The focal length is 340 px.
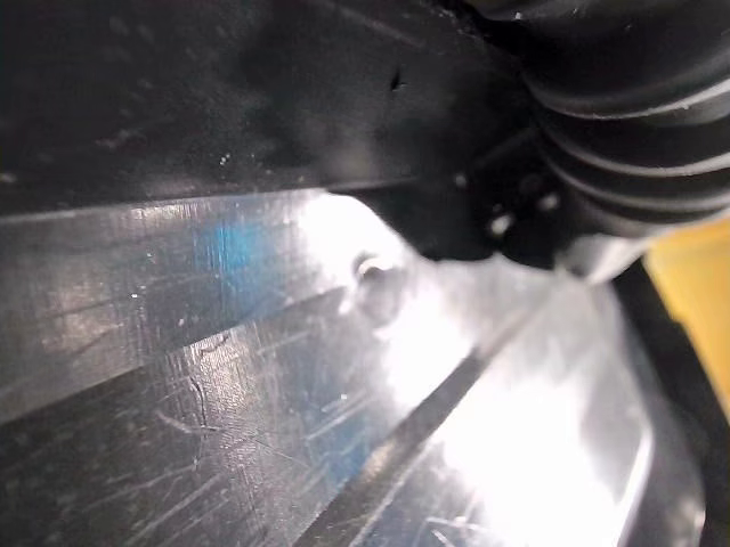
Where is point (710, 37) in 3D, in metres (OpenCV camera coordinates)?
(0.063, -0.047, 0.063)

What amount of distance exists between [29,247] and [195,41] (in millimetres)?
37

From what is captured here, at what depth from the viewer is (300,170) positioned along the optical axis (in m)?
0.07

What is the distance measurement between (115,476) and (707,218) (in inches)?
4.14

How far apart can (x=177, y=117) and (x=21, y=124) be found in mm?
16

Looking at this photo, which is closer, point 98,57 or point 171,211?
point 98,57

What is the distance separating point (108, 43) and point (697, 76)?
0.07 m

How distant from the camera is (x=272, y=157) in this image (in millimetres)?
61

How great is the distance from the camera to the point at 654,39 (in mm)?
43

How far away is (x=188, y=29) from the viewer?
0.04 m

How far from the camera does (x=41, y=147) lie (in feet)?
0.13

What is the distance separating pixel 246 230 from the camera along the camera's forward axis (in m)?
0.07

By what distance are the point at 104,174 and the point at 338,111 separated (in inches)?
1.40

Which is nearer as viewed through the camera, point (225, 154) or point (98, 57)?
point (98, 57)

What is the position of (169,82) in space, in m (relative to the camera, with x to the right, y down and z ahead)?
(-0.024, -0.024, 0.040)

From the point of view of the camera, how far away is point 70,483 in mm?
45

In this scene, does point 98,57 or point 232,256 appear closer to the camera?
point 98,57

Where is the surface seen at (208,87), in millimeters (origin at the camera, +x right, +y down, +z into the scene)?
(-21, -25, 43)

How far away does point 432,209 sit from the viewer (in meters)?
0.11

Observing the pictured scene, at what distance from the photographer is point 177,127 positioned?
0.151ft
